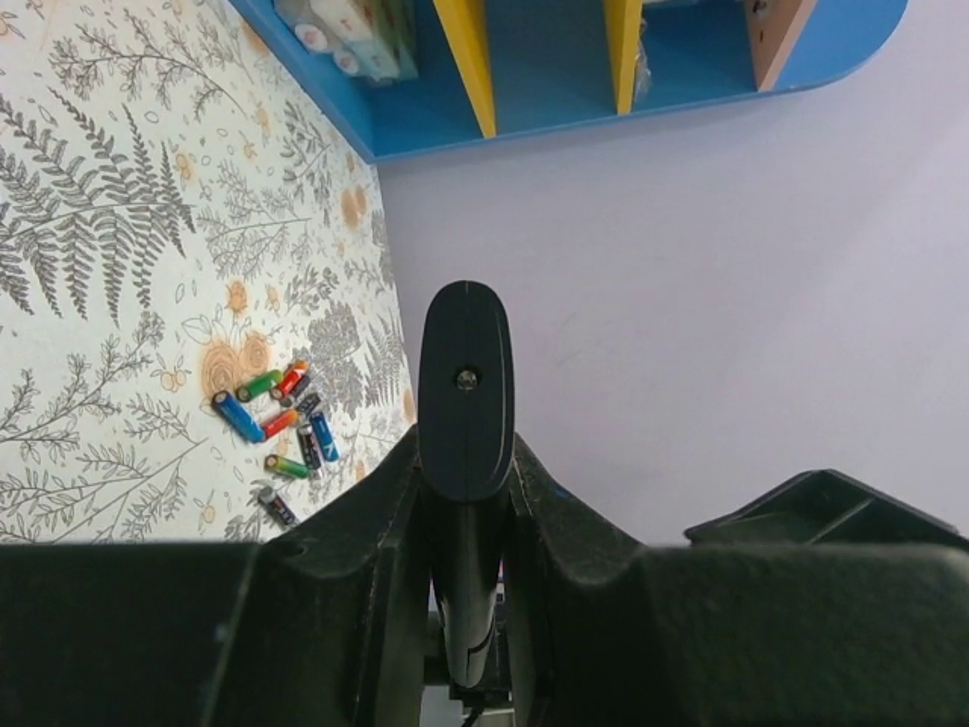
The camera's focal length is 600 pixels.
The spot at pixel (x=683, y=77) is 330 millimeters above the tabletop.
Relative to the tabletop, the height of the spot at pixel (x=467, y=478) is 189 millimeters.
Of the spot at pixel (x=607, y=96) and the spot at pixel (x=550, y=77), the spot at pixel (x=550, y=77) is lower.
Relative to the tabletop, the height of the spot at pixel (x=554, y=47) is 212 millimeters.
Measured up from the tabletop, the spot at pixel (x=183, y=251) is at 0 millimeters.
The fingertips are 176 millimeters off the tabletop.
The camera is 207 millimeters above the tabletop.
